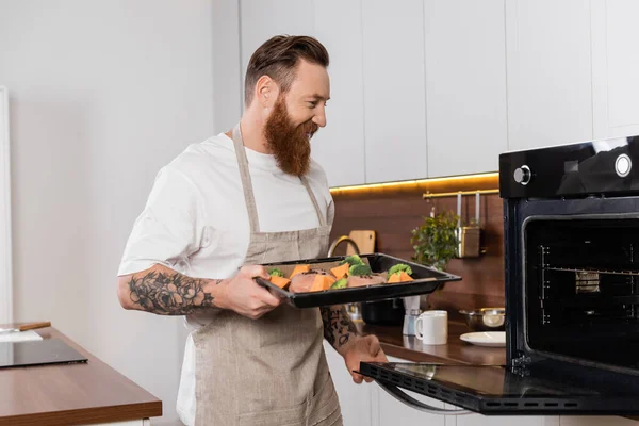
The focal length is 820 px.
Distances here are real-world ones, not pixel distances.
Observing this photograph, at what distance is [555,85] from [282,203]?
101 cm

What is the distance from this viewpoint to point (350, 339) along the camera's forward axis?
80.7 inches

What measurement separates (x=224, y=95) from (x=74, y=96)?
888 millimetres

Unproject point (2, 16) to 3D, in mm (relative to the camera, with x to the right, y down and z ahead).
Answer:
(-1823, -1131, 4723)

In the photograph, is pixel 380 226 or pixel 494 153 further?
pixel 380 226

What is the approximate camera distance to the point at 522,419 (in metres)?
2.24

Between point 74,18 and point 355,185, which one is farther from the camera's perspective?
point 74,18

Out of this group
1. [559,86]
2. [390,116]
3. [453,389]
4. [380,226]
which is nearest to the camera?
[453,389]

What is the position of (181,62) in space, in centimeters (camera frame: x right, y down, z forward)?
(-87, -95, 515)

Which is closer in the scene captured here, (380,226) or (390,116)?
(390,116)

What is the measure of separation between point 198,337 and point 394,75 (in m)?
1.73

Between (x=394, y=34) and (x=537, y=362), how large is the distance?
1951 millimetres

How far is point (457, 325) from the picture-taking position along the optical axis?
3174 mm

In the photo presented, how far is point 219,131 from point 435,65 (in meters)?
2.33

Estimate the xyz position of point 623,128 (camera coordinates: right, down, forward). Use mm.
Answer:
(821, -229, 2217)

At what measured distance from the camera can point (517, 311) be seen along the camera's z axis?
5.37 ft

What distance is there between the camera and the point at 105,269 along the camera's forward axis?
4.93 meters

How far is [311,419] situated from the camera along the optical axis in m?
1.89

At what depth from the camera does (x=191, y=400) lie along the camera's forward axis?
187cm

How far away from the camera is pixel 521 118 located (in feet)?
8.59

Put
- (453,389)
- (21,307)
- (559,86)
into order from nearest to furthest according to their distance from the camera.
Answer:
1. (453,389)
2. (559,86)
3. (21,307)

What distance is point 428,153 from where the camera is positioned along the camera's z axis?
3080 millimetres

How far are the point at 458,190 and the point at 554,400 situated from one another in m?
2.09
